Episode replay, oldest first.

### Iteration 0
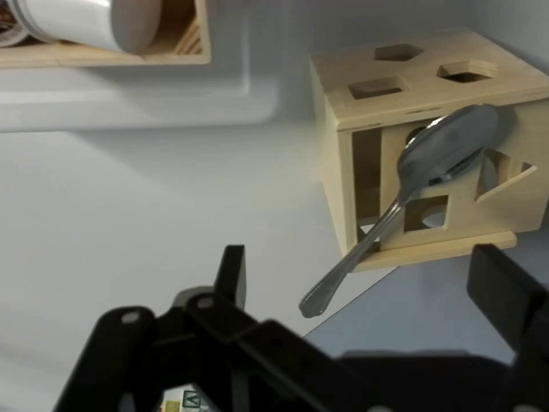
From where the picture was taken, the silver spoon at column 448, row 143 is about 271 mm away.
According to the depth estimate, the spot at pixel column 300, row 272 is 532 mm from the camera.
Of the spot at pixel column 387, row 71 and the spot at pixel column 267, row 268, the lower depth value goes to the spot at pixel column 387, row 71.

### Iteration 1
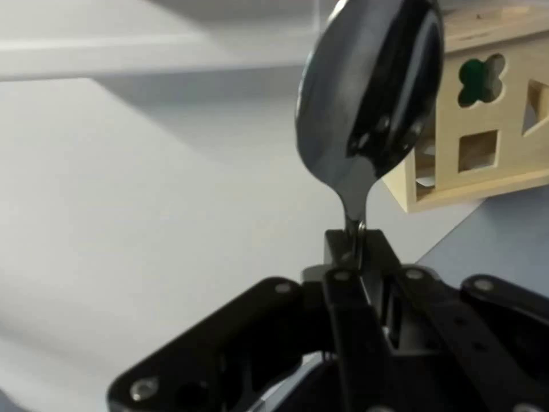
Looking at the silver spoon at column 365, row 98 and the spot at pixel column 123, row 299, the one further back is the spot at pixel column 123, row 299.
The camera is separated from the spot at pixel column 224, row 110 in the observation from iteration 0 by 271 mm.
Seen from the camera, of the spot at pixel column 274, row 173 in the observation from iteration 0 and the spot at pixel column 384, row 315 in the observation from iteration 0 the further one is the spot at pixel column 384, row 315 in the observation from iteration 0.
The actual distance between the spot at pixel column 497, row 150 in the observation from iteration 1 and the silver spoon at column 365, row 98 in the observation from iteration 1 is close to 273 mm.
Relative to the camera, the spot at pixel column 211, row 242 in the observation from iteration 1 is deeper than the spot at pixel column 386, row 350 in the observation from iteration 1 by 440 mm.
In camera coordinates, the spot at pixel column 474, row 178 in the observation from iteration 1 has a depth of 367 mm.
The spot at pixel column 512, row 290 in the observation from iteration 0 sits 129 mm from the camera.
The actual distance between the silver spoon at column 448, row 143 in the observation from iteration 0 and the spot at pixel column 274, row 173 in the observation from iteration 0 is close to 203 mm.
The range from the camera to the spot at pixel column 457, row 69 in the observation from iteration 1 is 314 mm.
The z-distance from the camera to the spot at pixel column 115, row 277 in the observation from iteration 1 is 547 mm.
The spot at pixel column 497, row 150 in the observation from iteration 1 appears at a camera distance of 356 mm.
